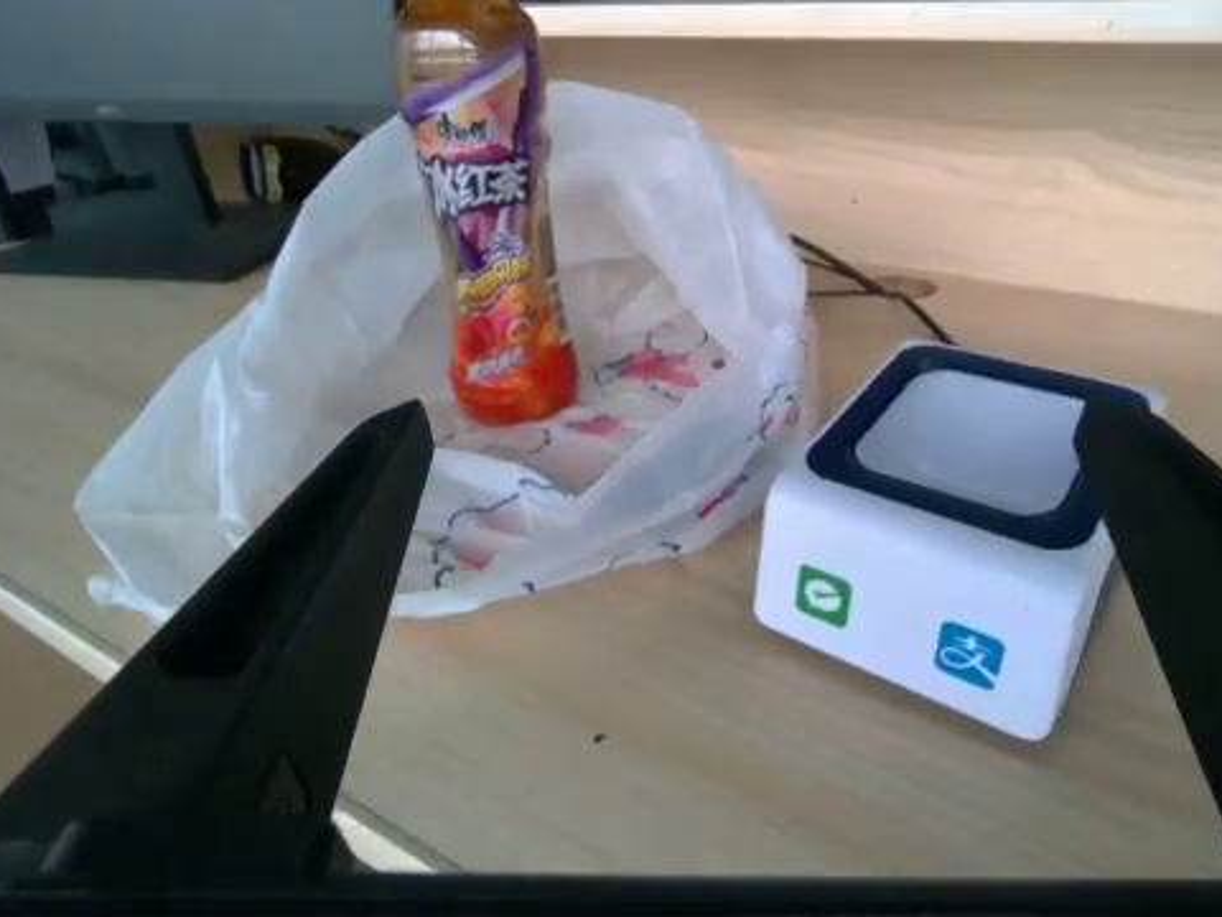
**Question:** From this photo, how wide is the white barcode scanner? Reply in plain English.
**Answer:** Looks like 3.8 inches.

**Question:** which one is more distant the white barcode scanner or the bottle
Reply in plain English.
**Answer:** The bottle sits farther back.

